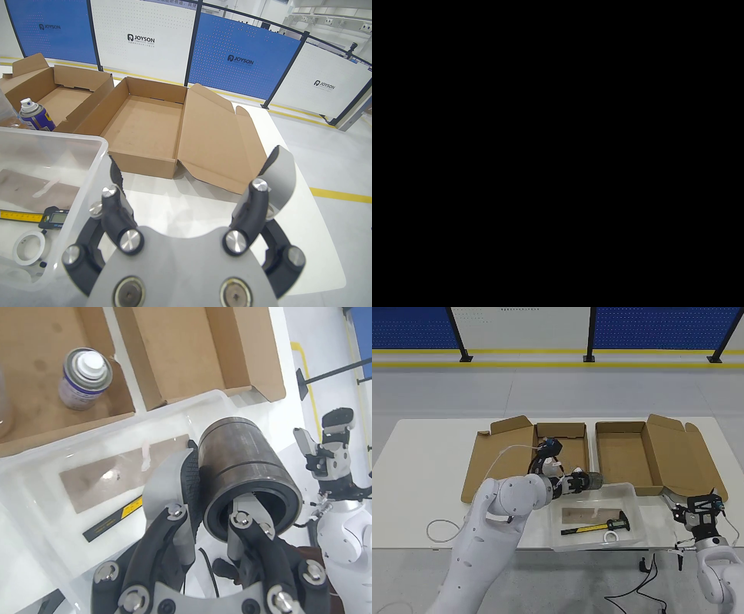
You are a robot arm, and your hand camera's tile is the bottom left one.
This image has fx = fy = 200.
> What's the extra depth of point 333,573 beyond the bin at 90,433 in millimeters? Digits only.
155
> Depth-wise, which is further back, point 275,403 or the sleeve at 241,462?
point 275,403
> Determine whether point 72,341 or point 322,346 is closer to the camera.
point 72,341
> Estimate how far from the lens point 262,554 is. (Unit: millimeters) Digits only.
72
